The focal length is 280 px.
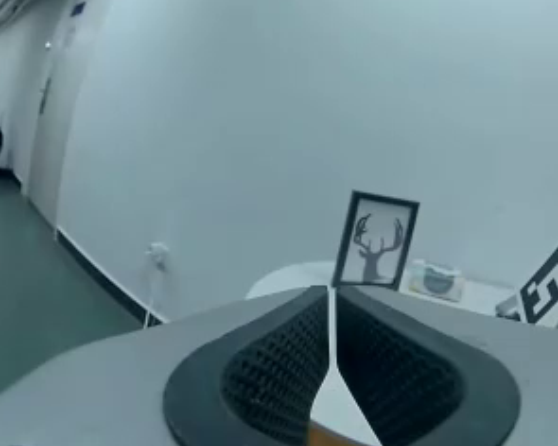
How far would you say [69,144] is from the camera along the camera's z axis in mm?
1797

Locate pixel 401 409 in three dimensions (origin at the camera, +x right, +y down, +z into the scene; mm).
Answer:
(34, 58, 78)

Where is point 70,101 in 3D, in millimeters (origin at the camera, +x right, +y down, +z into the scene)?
(-1570, -794, 1796)

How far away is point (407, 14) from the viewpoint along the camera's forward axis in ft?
2.252

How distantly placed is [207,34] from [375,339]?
1.371 meters

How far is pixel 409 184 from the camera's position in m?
0.774

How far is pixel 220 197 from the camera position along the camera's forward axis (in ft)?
3.670

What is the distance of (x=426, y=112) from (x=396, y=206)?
37.9cm

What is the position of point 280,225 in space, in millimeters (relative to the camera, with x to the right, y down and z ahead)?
(6, 11, 1001)

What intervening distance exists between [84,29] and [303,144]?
218.8 centimetres

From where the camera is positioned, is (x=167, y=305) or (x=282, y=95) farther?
(x=167, y=305)

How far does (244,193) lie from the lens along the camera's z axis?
3.477 feet

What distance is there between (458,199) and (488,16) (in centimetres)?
58.6

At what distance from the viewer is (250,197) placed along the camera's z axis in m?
1.049

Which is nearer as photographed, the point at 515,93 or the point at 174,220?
the point at 515,93

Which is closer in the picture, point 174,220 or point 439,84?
point 439,84

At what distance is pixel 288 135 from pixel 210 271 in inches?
24.64

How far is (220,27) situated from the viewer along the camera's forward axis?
1.055 m

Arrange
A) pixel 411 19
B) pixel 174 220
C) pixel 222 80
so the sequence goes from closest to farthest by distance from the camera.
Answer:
pixel 411 19 → pixel 222 80 → pixel 174 220

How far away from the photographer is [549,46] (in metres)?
0.493

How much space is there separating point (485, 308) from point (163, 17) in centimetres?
181.3

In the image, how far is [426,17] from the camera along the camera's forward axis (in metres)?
0.660

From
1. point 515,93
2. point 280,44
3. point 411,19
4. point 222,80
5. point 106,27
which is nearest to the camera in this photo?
point 515,93
